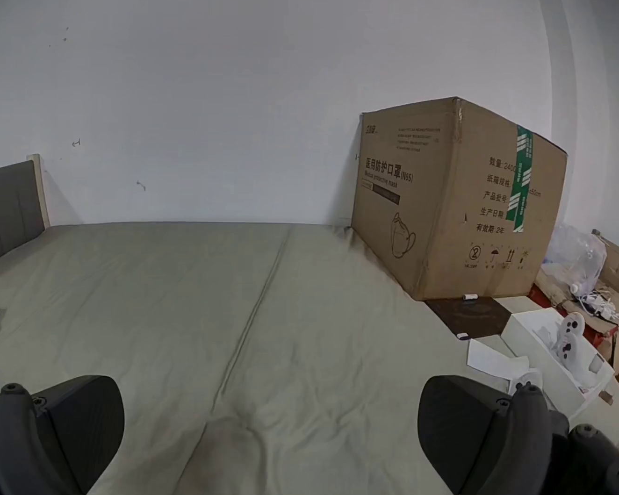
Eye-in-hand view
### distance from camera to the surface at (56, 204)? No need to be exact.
The surface at (56, 204) sits about 88cm away.

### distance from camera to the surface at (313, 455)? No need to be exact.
The surface at (313, 455) sits about 26cm away.

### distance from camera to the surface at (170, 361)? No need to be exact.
The surface at (170, 361) sits about 37cm away.

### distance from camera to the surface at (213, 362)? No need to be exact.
The surface at (213, 362) sits about 39cm away.

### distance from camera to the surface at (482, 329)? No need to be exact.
The surface at (482, 329) sits about 54cm away.

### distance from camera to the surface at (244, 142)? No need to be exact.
The surface at (244, 142) sits about 99cm away.

